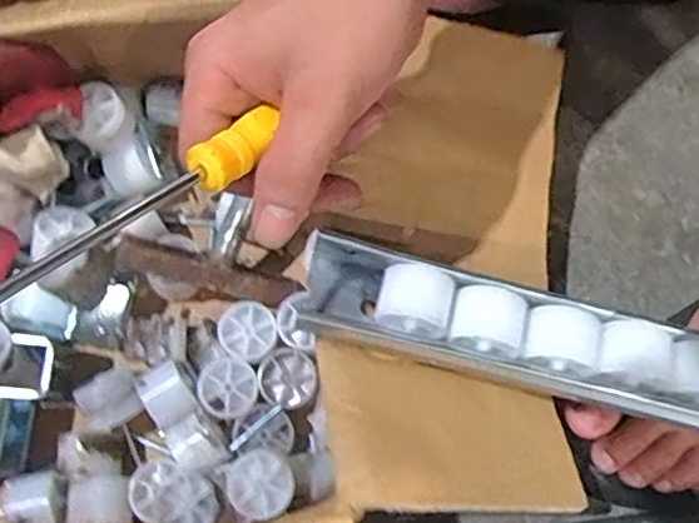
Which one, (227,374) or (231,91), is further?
(227,374)

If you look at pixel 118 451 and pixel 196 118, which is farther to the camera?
pixel 118 451

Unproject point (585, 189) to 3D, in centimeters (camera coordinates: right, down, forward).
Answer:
(15.9, -4.8, 47.1)

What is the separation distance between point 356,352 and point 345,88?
0.492ft

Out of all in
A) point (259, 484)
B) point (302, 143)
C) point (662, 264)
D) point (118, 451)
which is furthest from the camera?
point (662, 264)

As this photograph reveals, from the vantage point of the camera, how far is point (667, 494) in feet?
1.327

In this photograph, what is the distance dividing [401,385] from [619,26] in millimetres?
324

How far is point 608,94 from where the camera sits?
1.597 ft

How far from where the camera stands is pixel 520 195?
1.308 feet

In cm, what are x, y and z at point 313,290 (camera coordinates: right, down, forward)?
(-1.8, 1.5, 35.5)

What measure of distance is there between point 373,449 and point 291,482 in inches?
2.80

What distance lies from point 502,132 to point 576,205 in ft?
0.339

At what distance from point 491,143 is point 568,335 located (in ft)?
0.405

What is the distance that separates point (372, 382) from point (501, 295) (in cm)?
7.7

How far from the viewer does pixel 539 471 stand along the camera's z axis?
1.151 feet

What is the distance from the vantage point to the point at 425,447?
0.334m

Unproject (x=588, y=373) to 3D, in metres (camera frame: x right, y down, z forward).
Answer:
(0.111, 0.052, 0.325)

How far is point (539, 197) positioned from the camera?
0.402m

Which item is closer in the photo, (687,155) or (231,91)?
(231,91)

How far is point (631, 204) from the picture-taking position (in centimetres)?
46.9

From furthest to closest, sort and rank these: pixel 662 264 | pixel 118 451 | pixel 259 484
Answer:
pixel 662 264, pixel 118 451, pixel 259 484

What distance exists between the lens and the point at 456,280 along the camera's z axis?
0.332 m

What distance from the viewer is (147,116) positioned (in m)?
0.452
